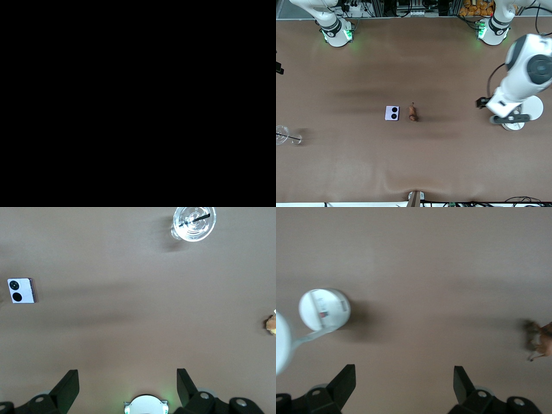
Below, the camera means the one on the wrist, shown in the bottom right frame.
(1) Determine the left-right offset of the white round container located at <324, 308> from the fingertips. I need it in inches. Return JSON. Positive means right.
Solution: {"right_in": -8.9}
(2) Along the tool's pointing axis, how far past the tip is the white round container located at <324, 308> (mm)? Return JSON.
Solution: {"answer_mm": 269}
